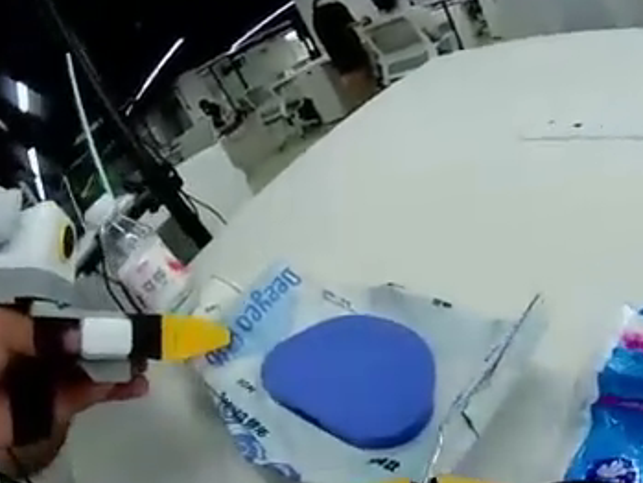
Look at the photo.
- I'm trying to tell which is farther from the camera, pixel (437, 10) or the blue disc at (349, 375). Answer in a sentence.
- Between pixel (437, 10) and the blue disc at (349, 375), the one lying at greater depth is pixel (437, 10).
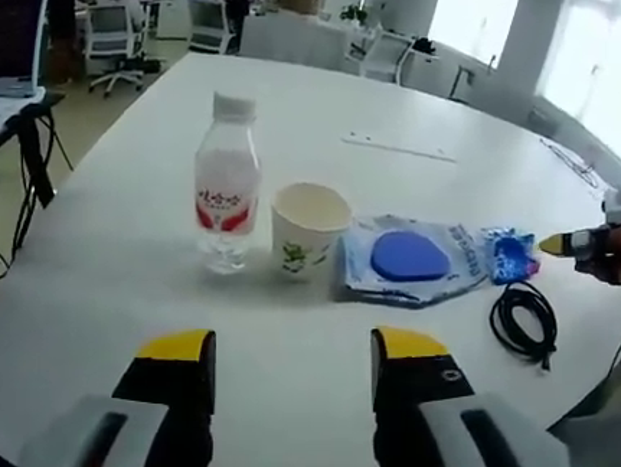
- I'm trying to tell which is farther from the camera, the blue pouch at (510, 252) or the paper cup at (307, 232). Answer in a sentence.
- Between the blue pouch at (510, 252) and the paper cup at (307, 232), the one lying at greater depth is the blue pouch.
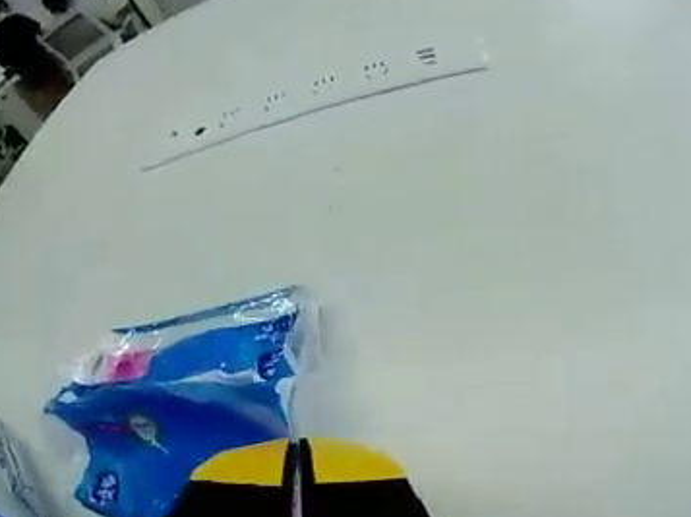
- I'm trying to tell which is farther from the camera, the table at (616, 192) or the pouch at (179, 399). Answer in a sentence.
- Between the table at (616, 192) and the pouch at (179, 399), the one lying at greater depth is the table.
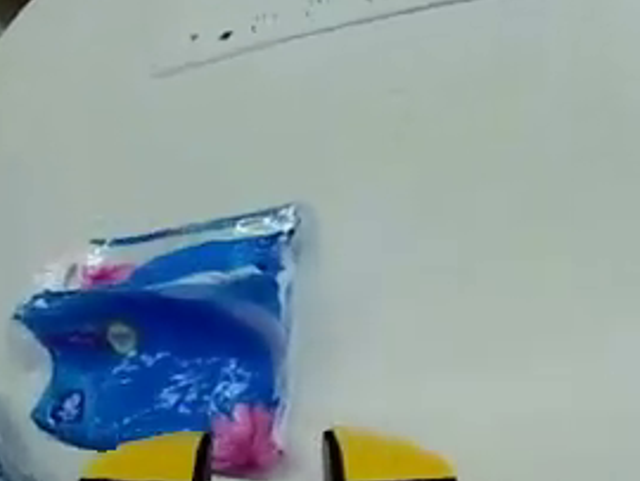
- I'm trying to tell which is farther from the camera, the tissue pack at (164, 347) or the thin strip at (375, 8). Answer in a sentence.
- Between the tissue pack at (164, 347) and the thin strip at (375, 8), the one lying at greater depth is the thin strip.
